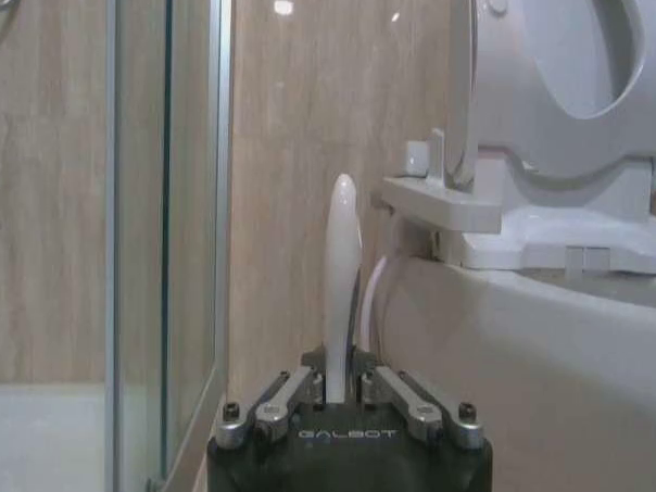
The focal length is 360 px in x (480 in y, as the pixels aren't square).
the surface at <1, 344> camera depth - 80 centimetres
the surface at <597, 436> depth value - 35 centimetres
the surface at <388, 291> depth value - 72 centimetres
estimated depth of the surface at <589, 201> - 62 centimetres
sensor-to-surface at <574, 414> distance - 37 centimetres
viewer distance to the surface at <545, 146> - 58 centimetres
